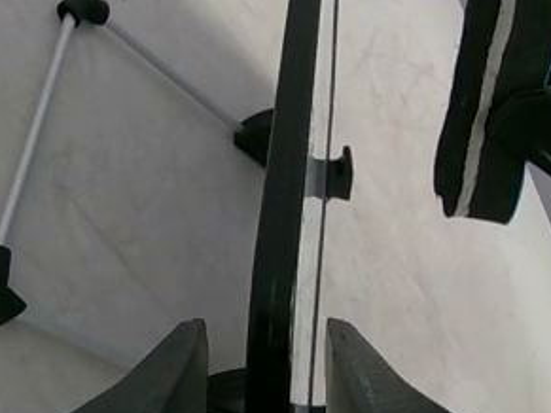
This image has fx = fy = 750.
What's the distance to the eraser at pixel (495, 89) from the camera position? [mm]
201 mm.
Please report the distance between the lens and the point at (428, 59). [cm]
It's about 70.2 cm away.
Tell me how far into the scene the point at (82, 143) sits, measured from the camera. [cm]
The point at (82, 143) sits about 29.6 cm away.
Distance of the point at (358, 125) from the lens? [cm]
About 51.6 cm.
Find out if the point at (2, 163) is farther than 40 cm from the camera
no
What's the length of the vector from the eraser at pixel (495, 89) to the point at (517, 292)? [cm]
Just about 48.6 cm.
